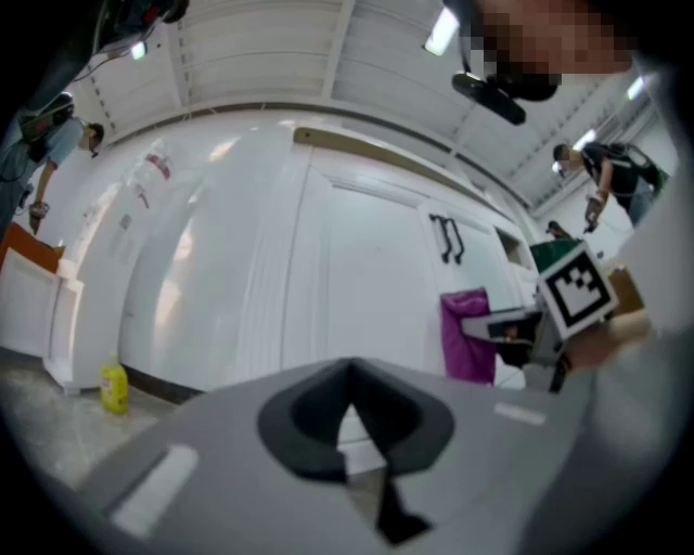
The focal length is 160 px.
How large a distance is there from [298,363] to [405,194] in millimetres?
375

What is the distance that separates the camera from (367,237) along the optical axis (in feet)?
0.852

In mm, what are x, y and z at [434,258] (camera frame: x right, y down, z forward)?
(160, -37, 285)

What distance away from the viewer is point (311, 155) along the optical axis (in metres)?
0.302

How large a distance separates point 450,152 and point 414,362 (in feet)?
9.579

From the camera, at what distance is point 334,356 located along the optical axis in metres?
0.184

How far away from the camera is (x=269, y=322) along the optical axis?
17.4 cm

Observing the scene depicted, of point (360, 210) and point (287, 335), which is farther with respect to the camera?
point (360, 210)

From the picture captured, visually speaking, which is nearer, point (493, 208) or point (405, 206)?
point (405, 206)

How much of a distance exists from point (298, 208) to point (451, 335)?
0.980 feet

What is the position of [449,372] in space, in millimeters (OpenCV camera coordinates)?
(144, 135, 194)

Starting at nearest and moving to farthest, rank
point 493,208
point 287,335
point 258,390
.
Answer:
1. point 258,390
2. point 287,335
3. point 493,208

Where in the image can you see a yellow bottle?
[114,387]

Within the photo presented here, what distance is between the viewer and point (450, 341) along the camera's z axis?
0.668 feet

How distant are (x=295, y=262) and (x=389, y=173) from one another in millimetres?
319

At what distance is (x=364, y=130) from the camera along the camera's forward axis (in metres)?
1.591

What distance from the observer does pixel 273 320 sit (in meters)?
0.176

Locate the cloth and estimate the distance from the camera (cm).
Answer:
(466, 341), 19.0 cm

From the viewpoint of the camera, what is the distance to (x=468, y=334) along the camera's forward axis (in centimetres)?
18.6
